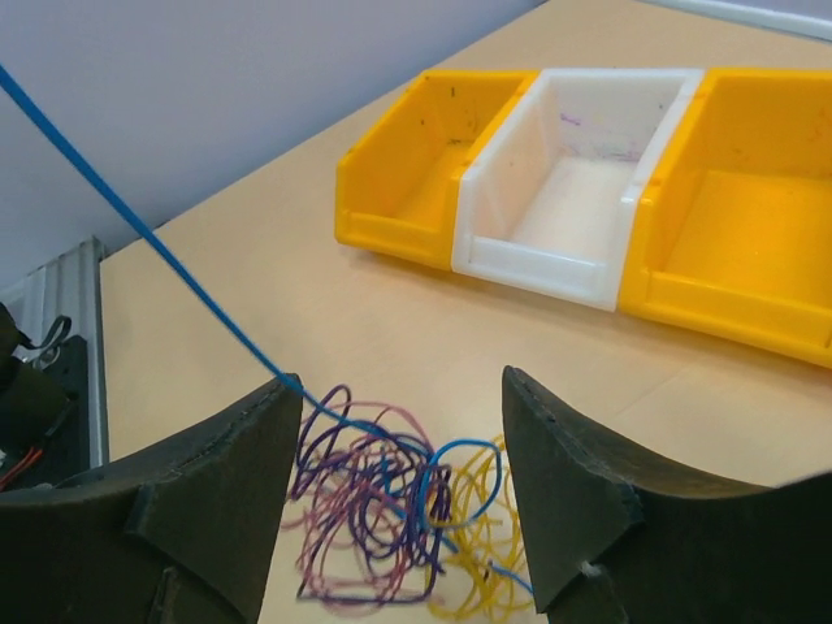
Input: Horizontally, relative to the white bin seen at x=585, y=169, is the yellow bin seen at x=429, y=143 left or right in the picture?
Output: Left
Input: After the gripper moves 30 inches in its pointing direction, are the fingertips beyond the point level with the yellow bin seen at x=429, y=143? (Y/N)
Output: Y
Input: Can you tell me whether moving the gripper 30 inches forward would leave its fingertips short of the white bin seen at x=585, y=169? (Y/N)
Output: N
